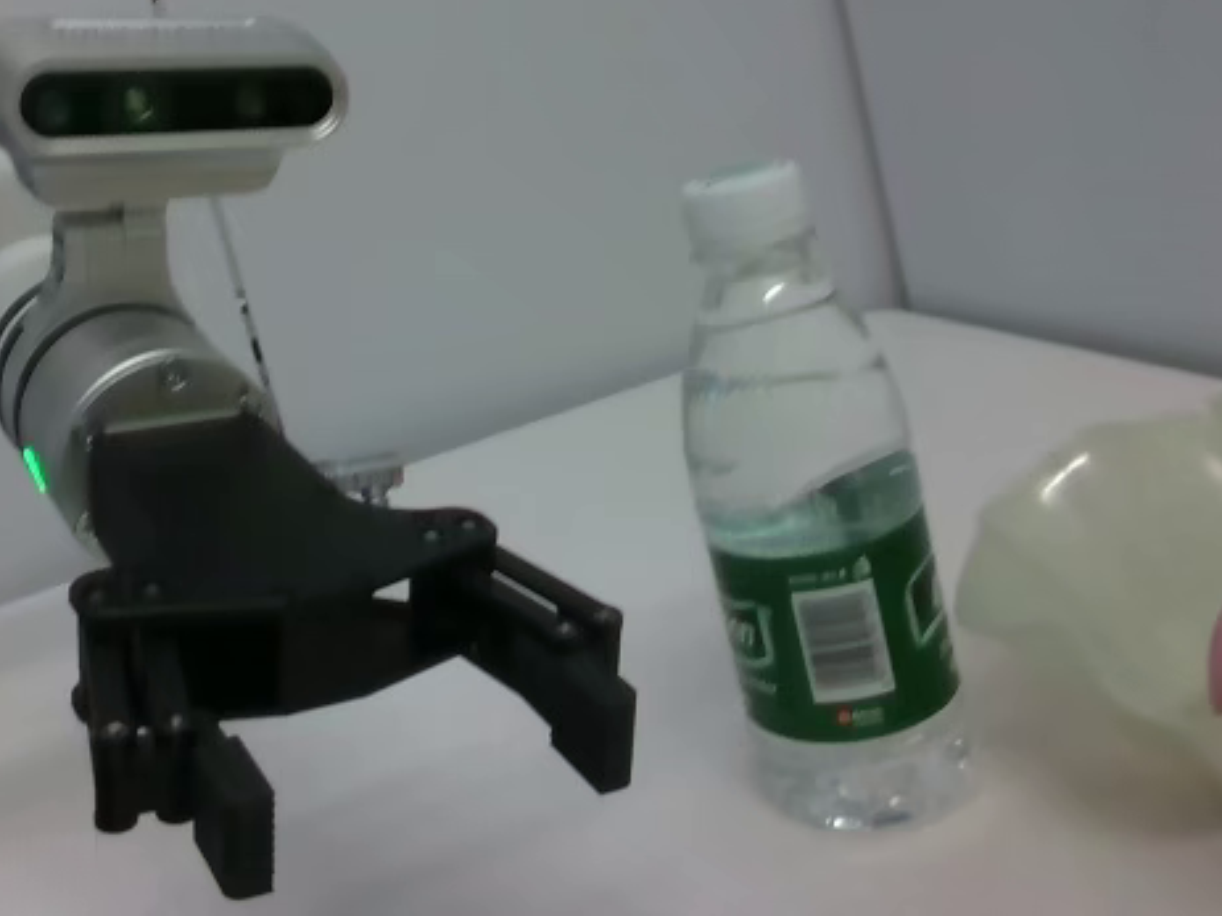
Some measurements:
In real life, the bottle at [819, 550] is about 178mm long.
